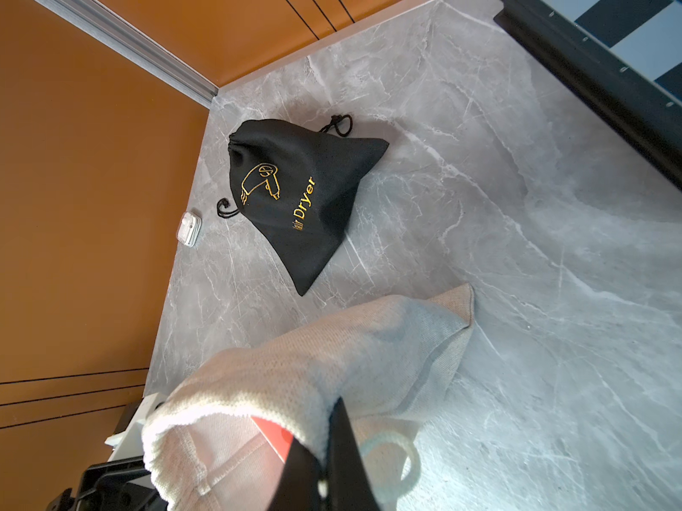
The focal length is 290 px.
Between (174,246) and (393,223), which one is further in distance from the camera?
(174,246)

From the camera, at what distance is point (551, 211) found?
0.795 ft

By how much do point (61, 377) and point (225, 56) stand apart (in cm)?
67.1

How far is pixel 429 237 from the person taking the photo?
0.29 m

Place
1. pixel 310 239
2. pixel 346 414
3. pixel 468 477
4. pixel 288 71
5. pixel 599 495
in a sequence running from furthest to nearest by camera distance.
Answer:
pixel 288 71 → pixel 310 239 → pixel 468 477 → pixel 599 495 → pixel 346 414

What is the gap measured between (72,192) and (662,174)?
2.559 ft

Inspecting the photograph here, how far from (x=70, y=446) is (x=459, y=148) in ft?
2.75

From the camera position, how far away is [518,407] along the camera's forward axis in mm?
233

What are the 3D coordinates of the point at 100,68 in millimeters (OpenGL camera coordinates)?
(-462, 335, -514)

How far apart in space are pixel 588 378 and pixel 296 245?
0.30 m

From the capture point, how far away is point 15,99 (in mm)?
432

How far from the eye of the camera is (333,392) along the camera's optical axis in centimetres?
9.2

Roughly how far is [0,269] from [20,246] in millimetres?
43

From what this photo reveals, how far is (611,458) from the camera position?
0.663 ft

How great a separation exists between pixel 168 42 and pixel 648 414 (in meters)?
0.82

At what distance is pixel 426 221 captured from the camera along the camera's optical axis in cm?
30.0

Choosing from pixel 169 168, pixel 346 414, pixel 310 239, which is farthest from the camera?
pixel 169 168

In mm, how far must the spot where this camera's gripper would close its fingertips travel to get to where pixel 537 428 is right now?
210

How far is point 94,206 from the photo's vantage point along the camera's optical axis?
0.53 metres

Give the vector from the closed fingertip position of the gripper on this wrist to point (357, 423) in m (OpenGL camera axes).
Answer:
(0.012, -0.014, -0.020)

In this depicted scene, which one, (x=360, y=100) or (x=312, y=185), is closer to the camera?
(x=312, y=185)

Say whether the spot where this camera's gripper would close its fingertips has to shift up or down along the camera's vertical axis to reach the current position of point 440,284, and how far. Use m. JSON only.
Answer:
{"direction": "up", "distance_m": 0.023}

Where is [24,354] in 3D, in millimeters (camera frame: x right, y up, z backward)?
(-563, -164, -476)

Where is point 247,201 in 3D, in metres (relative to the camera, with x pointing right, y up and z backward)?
(-0.119, 0.064, -0.354)

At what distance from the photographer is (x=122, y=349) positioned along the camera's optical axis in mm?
593

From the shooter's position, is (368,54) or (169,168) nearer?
(368,54)

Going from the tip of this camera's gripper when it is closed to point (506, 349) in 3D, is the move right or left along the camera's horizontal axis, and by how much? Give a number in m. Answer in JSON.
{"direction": "right", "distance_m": 0.139}
